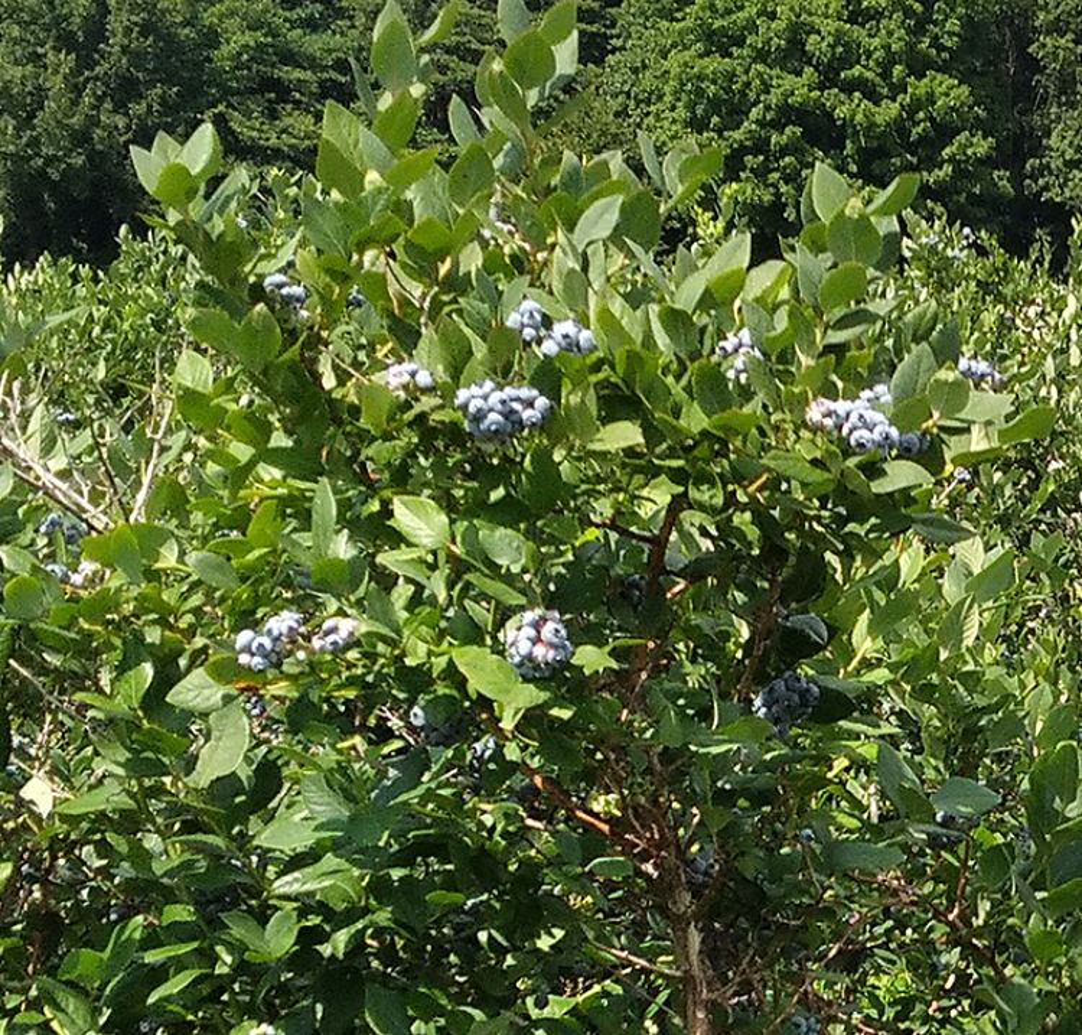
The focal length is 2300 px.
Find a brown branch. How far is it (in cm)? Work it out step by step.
Location: (761, 632)
Edge pixels: (739, 697), (779, 565)
Span in the image = √((779 - 739)² + (697 - 565)²) = 138 px
Real span ≈ 9.6 cm
Distance from the camera = focal length · real span / span in the image = 2300 · 9.6 / 138 = 160.0 cm
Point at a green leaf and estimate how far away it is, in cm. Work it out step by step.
Location: (496, 683)
Edge pixels: (456, 648), (530, 708)
Span in the image = √((530 - 456)² + (708 - 648)²) = 95 px
Real span ≈ 5.8 cm
Distance from the camera = focal length · real span / span in the image = 2300 · 5.8 / 95 = 140.4 cm
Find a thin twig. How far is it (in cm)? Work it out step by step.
Location: (638, 962)
Edge pixels: (590, 943), (683, 976)
Span in the image = √((683 - 590)² + (976 - 943)²) = 99 px
Real span ≈ 7.2 cm
Distance from the camera = focal length · real span / span in the image = 2300 · 7.2 / 99 = 167.3 cm
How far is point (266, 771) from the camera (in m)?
1.632
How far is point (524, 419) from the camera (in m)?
1.443
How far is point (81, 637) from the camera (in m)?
1.598
